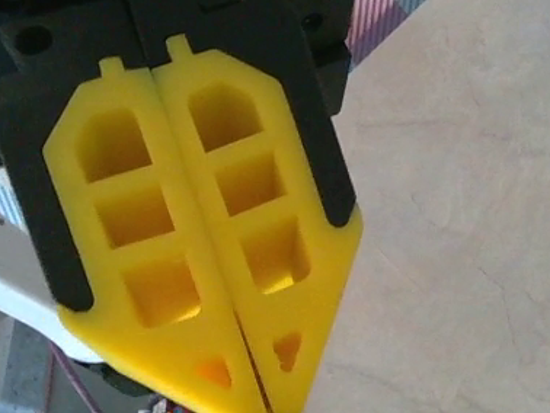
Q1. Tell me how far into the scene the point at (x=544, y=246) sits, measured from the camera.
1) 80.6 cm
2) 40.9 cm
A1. 2)

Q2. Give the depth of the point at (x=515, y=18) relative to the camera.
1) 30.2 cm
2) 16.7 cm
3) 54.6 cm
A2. 3)

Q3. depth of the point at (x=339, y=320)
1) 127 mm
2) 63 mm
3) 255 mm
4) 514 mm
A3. 4)

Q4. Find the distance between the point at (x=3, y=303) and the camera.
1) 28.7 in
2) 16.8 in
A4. 2)

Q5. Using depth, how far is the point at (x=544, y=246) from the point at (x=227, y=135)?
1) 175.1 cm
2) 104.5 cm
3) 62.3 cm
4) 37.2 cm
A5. 4)

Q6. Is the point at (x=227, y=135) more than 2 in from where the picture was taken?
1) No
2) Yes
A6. 2)

